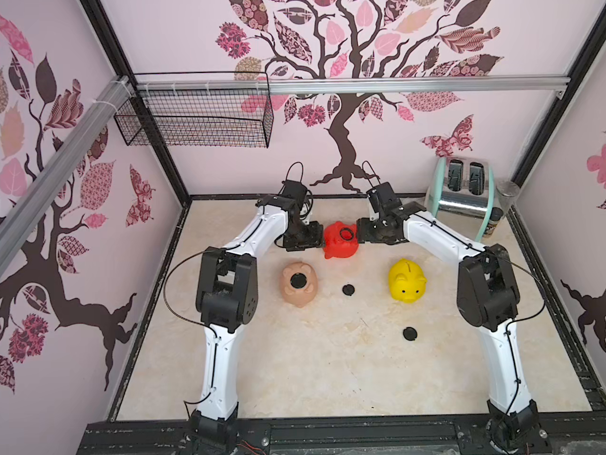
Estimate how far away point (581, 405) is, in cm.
80.4
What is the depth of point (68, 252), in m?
0.731
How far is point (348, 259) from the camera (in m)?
1.060
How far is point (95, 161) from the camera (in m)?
0.812
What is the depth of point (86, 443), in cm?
75.6
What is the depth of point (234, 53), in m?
0.889
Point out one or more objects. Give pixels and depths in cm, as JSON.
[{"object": "peach piggy bank", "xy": [299, 282], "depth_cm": 90.8}, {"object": "black plug", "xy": [298, 279], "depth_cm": 91.3}, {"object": "mint chrome toaster", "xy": [467, 184], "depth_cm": 100.3}, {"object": "glass jar behind toaster", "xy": [507, 193], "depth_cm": 104.3}, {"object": "yellow piggy bank", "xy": [407, 284], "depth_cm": 91.4}, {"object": "black wire basket", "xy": [229, 119], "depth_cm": 81.5}]
